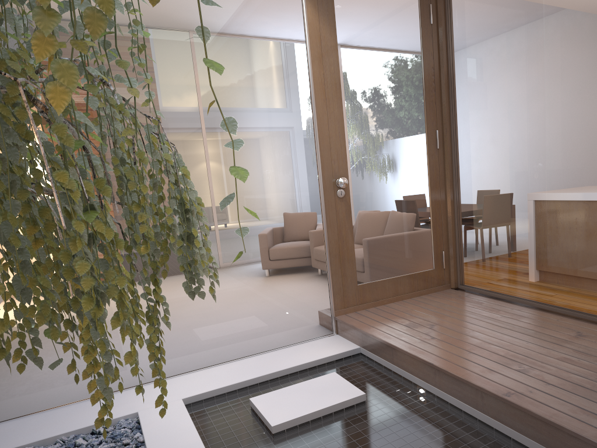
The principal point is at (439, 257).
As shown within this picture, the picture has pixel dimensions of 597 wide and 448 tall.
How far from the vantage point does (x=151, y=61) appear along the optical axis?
280 cm

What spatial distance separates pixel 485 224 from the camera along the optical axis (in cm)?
384

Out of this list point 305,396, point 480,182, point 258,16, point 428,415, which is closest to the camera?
point 428,415

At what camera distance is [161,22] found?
9.19 feet

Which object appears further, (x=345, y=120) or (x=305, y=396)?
(x=345, y=120)

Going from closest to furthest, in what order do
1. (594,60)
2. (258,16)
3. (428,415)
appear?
(428,415) < (594,60) < (258,16)

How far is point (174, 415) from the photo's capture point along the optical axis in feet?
8.29

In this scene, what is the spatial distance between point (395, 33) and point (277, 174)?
1.40 meters

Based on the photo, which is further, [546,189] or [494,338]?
[546,189]

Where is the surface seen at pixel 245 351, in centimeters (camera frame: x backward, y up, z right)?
(-328, -63, -127)

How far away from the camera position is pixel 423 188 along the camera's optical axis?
3.97m

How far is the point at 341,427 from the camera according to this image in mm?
2383

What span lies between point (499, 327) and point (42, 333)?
8.44 feet

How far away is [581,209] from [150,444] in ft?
8.60

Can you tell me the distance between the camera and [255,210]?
3.22m

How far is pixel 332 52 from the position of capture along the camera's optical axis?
340cm

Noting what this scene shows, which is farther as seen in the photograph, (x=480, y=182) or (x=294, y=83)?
(x=480, y=182)

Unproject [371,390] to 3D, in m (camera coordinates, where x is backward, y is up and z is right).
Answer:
(-2.77, -0.75, -0.36)

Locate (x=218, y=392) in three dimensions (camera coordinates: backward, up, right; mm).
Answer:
(-2835, -781, -1244)

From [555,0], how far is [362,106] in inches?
57.6

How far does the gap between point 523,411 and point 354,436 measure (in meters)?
0.80

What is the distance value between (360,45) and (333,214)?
122 cm

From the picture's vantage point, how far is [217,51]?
2986 mm
